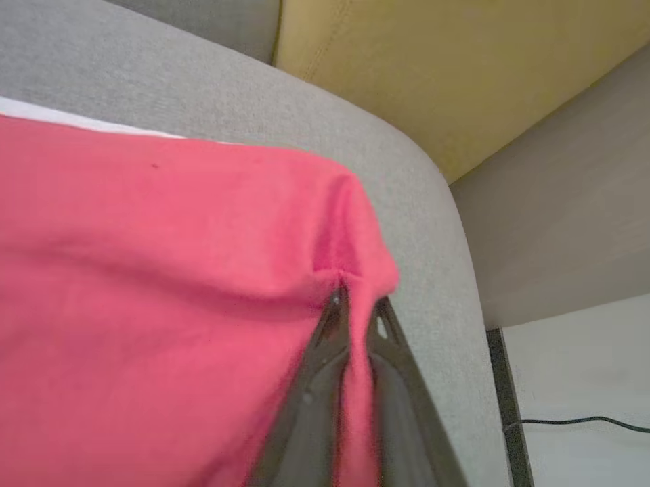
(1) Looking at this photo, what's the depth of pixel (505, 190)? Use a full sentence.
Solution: Pixel (505, 190) sits 45 centimeters from the camera.
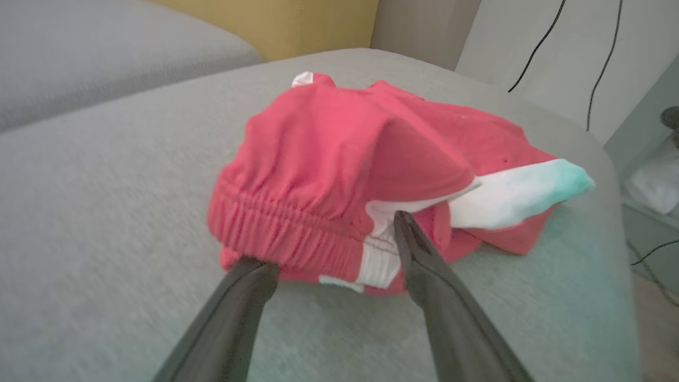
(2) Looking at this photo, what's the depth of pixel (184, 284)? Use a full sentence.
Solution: Pixel (184, 284) sits 12 centimeters from the camera.
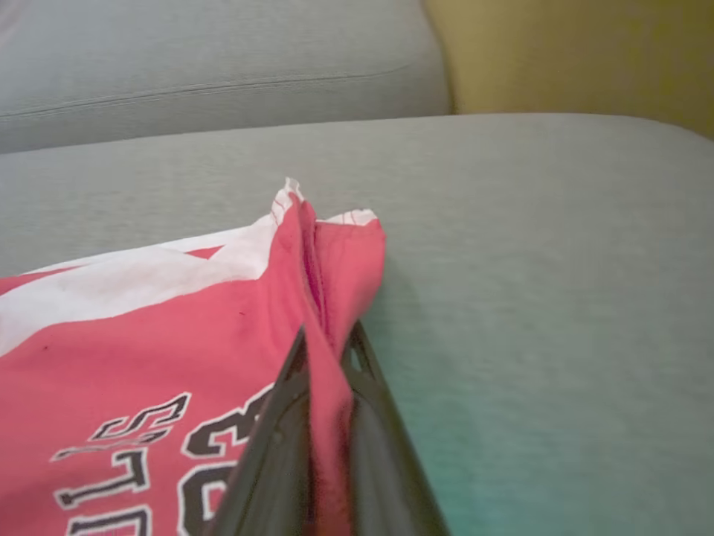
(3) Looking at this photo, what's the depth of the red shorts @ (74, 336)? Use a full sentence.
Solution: The red shorts @ (74, 336) sits 13 centimeters from the camera.
